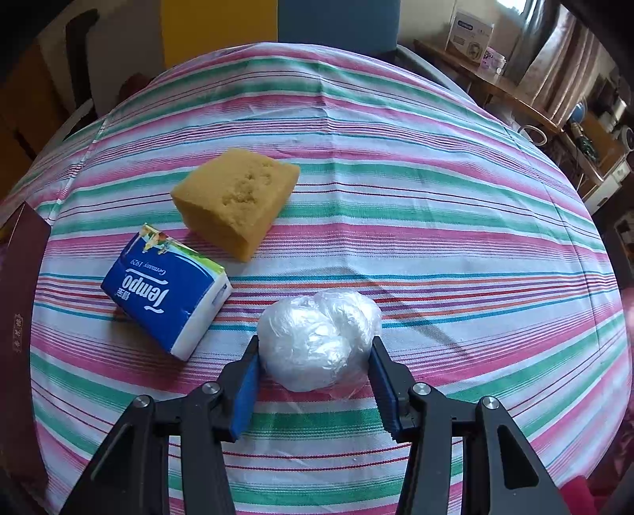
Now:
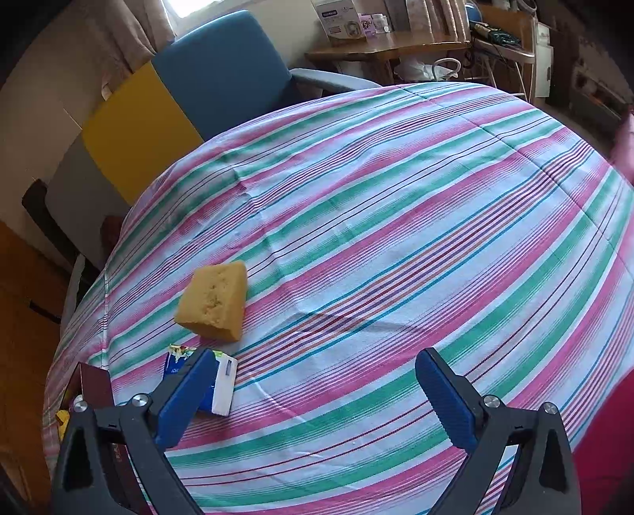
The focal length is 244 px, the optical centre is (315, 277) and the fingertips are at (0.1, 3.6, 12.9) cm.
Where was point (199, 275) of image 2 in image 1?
[234, 156]
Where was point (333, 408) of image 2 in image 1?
[347, 409]
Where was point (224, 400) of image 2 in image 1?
[192, 338]
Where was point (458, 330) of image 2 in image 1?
[495, 373]
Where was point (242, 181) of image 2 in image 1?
[324, 96]
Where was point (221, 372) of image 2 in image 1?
[209, 296]
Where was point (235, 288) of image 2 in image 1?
[279, 194]
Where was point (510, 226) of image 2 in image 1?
[553, 302]
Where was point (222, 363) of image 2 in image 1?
[217, 284]
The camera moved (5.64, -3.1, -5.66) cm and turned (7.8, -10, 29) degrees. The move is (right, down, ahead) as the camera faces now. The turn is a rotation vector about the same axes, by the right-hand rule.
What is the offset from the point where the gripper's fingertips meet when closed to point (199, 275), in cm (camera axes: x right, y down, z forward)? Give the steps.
Match in image 1: (234, 156)
Lens distortion: noticeable, but triangulation still works here
Without the rotation = (234, 156) rotated by (-7.8, 10, -29) degrees = (245, 237)
Parallax in x = 245 - 199 = 46 px
Pixels from centre = 245 - 315 = -70 px
Depth = (focal length * move right - pixels from centre * move ahead) / parallax = (244 * 5.64 - (-70) * (-5.66)) / 46 = (1376.16 - 396.2) / 46 = 979.96 / 46 = 21.3 cm
Right of the camera ≈ -10.9 cm
Down from the camera ≈ -0.2 cm
Offset = (right, down, depth) - fingertips = (-10.9, -0.2, 21.3) - (0.1, 3.6, 12.9) = (-11.0, -3.8, 8.4) cm
Is that point where the fingertips would close? no
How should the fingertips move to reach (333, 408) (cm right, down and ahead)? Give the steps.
Match in image 1: (347, 409)
Lens distortion: noticeable, but triangulation still works here
Without the rotation = (347, 409) rotated by (-7.8, 10, -29) degrees = (475, 415)
Parallax in x = 475 - 333 = 142 px
Pixels from centre = 475 - 315 = 160 px
Depth = (focal length * move right - pixels from centre * move ahead) / parallax = (244 * 5.64 - 160 * (-5.66)) / 142 = (1376.16 - (-905.6)) / 142 = 2281.76 / 142 = 16.1 cm
Right of the camera ≈ 1.3 cm
Down from the camera ≈ 9.7 cm
Offset = (right, down, depth) - fingertips = (1.3, 9.7, 16.1) - (0.1, 3.6, 12.9) = (1.2, 6.1, 3.2) cm
Is that point where the fingertips would close? no
